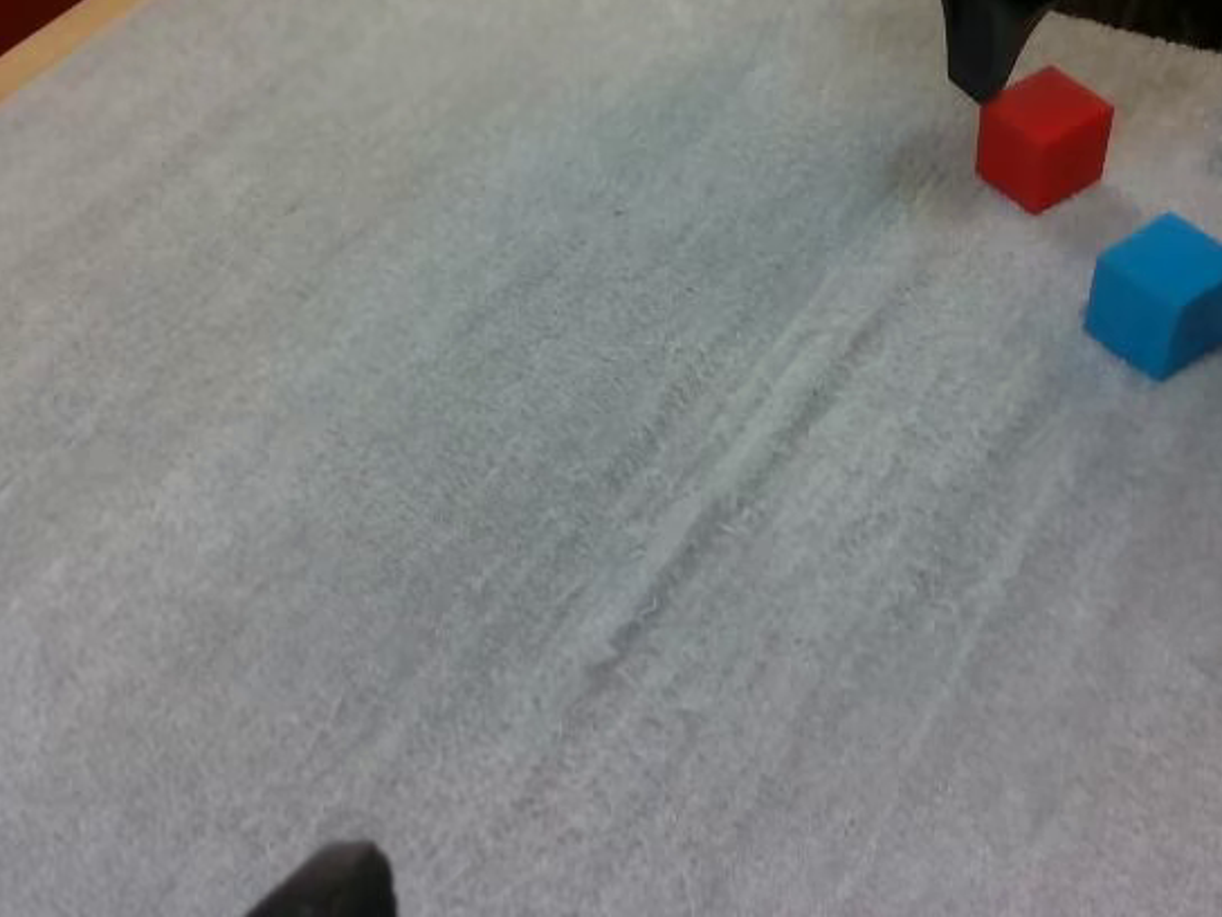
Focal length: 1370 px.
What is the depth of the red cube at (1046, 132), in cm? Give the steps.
True span ≈ 5.4 cm
Edge pixels: (1004, 194), (1081, 83)
Span in pixels = √((1081 − 1004)² + (194 − 83)²) = 135 px
Distance = focal length × true span / span in pixels = 1370 × 5.4 / 135 = 54.8 cm
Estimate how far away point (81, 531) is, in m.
0.504
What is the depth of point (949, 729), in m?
0.428
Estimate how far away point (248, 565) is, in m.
0.489
